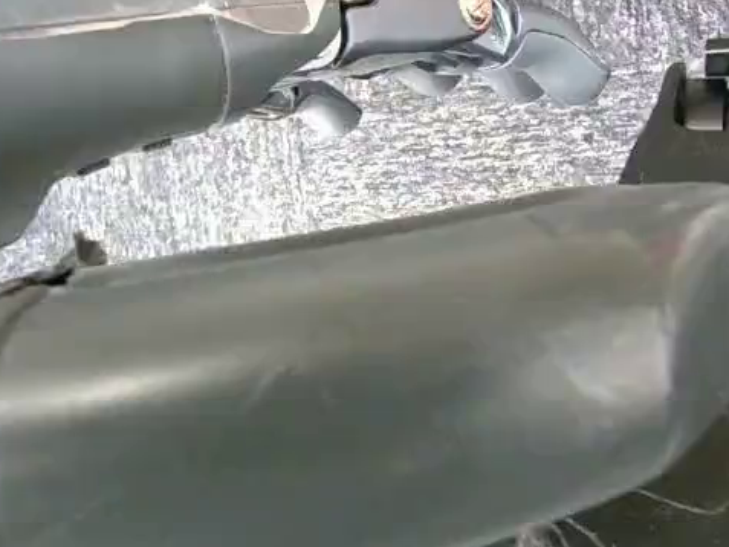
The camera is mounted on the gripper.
Estimate how far the spot at pixel x=382, y=144 lies from the spot at pixel x=592, y=148 in the physical scene. Measure in centimetres.
I get 22.1 centimetres.

What is the depth value of the spot at pixel x=112, y=249? Measure in centimetres.
93.7 centimetres, roughly.

Please report the distance between the lens and the spot at pixel x=398, y=97. Measure in centimetres.
Roughly 69.0 centimetres.

How far into the scene is the spot at pixel x=379, y=170, counting from the camera? Measure in centimetres.
Roughly 71.8 centimetres from the viewpoint.

Is the distance from the camera to the spot at pixel x=373, y=130 greater than the distance to the spot at pixel x=592, y=148? Return a boolean.
True

